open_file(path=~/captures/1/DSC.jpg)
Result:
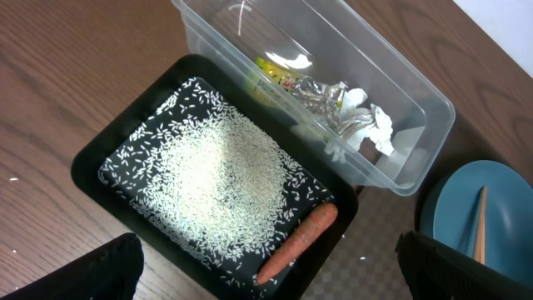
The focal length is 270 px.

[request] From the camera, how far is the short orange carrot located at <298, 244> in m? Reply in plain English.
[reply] The depth of the short orange carrot located at <298, 244> is 0.315 m.
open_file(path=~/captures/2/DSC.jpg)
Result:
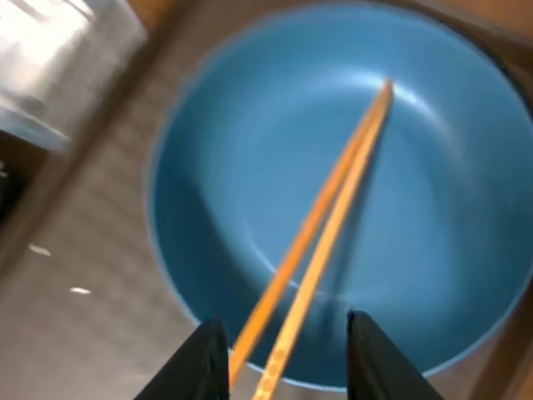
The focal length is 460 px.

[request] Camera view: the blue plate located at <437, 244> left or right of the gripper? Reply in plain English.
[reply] Relative to the end effector, the blue plate located at <437, 244> falls on the right.
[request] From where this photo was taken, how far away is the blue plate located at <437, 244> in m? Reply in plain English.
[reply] In camera coordinates, the blue plate located at <437, 244> has a depth of 0.263 m.
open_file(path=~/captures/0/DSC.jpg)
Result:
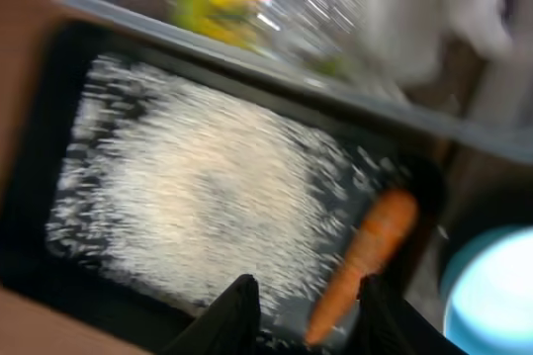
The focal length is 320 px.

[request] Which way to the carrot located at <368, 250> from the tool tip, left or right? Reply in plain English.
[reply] Compared with the jaws, the carrot located at <368, 250> is off to the right.
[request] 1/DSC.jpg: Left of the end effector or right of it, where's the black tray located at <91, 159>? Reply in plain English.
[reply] For alignment with the black tray located at <91, 159>, the direction of travel is left.
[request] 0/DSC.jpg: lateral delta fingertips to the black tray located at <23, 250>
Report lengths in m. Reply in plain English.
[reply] The side offset from the fingertips to the black tray located at <23, 250> works out to 0.214 m to the left.
